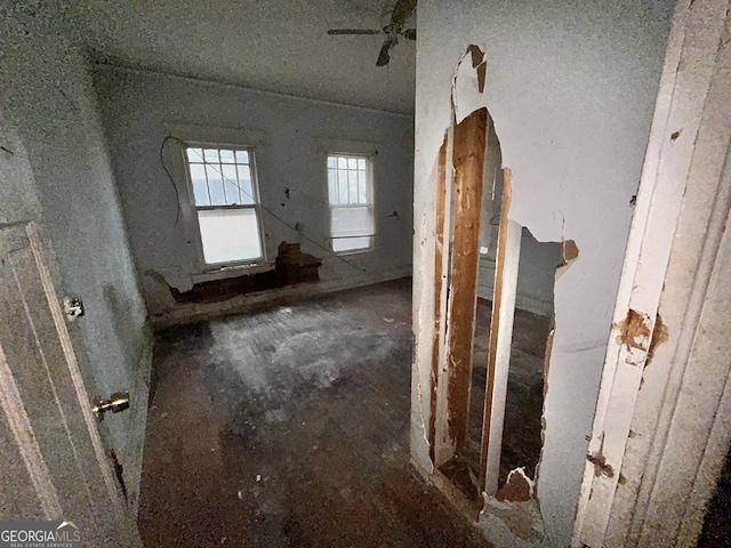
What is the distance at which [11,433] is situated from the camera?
1.43 feet

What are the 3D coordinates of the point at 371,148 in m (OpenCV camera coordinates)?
(0.10, -2.01, 4.52)

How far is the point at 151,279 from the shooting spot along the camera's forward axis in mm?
3316

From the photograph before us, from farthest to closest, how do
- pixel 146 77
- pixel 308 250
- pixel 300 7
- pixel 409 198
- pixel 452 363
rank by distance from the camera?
pixel 409 198 → pixel 308 250 → pixel 146 77 → pixel 300 7 → pixel 452 363

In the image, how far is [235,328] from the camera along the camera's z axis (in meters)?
3.38

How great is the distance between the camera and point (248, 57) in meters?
2.71

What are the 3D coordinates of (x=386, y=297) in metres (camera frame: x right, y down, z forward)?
(0.33, 0.36, 4.35)

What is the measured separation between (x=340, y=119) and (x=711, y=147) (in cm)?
440

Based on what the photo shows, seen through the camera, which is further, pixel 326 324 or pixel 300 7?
pixel 326 324

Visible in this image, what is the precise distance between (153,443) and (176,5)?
294cm

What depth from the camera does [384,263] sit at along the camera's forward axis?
202 inches

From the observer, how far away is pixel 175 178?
127 inches

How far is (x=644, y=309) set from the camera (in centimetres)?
54

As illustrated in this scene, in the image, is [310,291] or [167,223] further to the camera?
[310,291]

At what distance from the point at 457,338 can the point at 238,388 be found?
1828 mm

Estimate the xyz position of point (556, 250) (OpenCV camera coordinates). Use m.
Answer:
(2.33, -0.28, 3.41)

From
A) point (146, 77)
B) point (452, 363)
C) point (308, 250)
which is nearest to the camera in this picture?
point (452, 363)

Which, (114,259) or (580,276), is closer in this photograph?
(580,276)

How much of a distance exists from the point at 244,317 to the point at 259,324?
1.12 ft

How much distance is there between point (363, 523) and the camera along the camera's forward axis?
1298mm

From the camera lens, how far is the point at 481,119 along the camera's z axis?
3.75 ft

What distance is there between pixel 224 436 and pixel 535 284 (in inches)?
145

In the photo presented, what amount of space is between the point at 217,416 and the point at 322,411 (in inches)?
29.2
